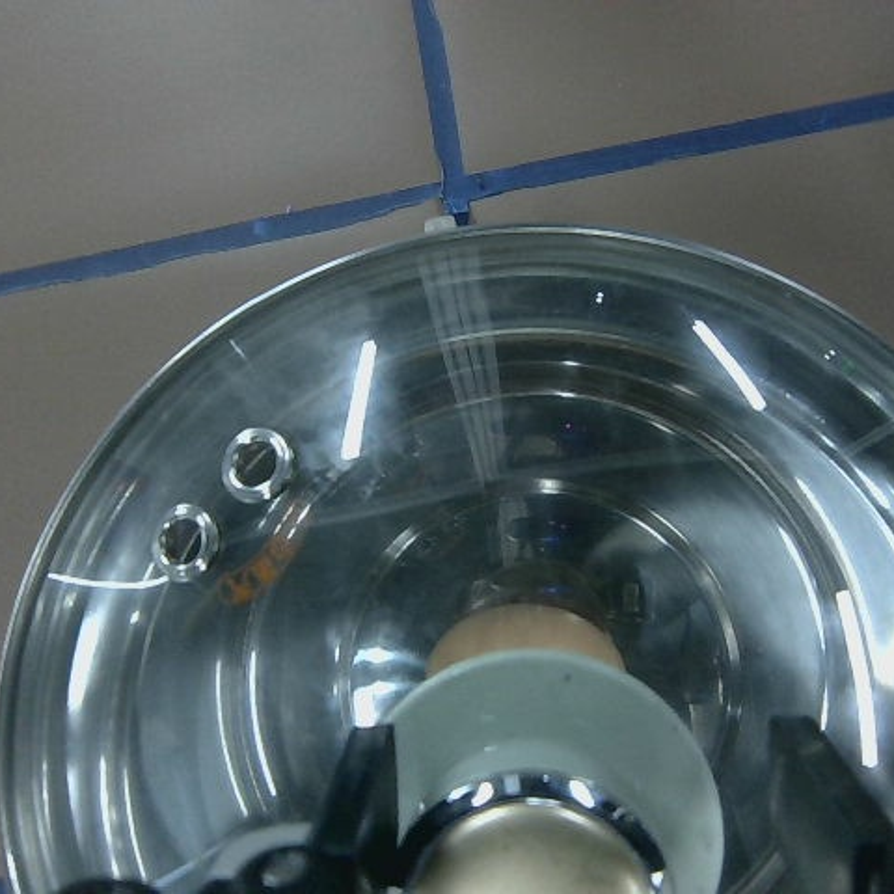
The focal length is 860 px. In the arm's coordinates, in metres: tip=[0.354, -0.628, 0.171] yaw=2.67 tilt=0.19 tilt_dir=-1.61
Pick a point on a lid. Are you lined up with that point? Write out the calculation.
Lid: at (487, 427)
Spot straight below the gripper: (583, 765)
Gap right in the image ≈ -0.024 m
Gap up in the image ≈ 0.070 m
Image right, in the arm's axes = (cos(yaw), sin(yaw)) = (cos(2.67), sin(2.67)) = (-0.891, 0.454)
Image up, in the arm's axes = (-sin(yaw), cos(yaw)) = (-0.454, -0.891)
Move = gap right * image right + gap up * image up = -0.024 * (-0.891, 0.454) + 0.070 * (-0.454, -0.891) = (-0.010, -0.073) m
New position = tip + move = (0.354, -0.628) + (-0.010, -0.073) = (0.344, -0.701) m
Distance to move = sqrt((-0.010)^2 + (-0.073)^2) = 0.074 m
Lined up (within 0.02 m)? 0.074 >= 0.02, so no
